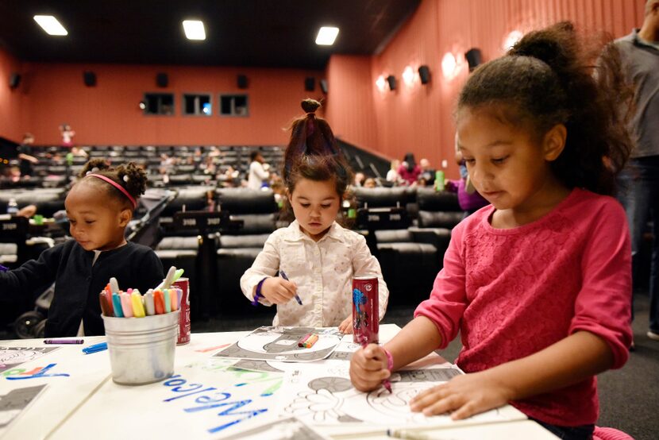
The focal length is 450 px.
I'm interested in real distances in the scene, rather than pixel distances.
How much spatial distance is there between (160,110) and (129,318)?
1526 cm

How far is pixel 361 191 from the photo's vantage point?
4.05 m

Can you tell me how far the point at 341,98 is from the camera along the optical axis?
43.7 ft

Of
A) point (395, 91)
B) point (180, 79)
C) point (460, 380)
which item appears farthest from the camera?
point (180, 79)

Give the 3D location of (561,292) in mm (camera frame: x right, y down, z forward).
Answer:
(385, 120, 738)

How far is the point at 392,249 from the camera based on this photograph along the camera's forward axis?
358cm

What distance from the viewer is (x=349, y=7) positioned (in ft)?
30.9

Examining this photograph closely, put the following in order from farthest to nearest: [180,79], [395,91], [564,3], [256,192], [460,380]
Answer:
[180,79] > [395,91] > [564,3] > [256,192] > [460,380]

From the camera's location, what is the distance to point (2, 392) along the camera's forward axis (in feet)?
2.21

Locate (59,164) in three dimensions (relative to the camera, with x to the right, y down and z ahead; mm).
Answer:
(-6371, -1323, 10531)

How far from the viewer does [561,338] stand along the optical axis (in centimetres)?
74

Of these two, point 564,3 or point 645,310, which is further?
point 564,3

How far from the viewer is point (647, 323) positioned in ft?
9.05

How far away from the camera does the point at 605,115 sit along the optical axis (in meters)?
0.77

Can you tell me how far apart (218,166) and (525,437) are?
37.6ft

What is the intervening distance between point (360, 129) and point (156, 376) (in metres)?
13.0

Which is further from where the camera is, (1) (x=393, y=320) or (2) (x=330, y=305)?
(1) (x=393, y=320)

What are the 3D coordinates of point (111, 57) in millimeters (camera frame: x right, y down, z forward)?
(-6496, -4839, 13281)

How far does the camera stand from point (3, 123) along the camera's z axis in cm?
1237

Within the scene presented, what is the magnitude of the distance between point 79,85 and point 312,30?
8023 millimetres

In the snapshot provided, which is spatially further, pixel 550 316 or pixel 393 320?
pixel 393 320

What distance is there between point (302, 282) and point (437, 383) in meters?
0.81

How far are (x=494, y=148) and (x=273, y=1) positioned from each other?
957 centimetres
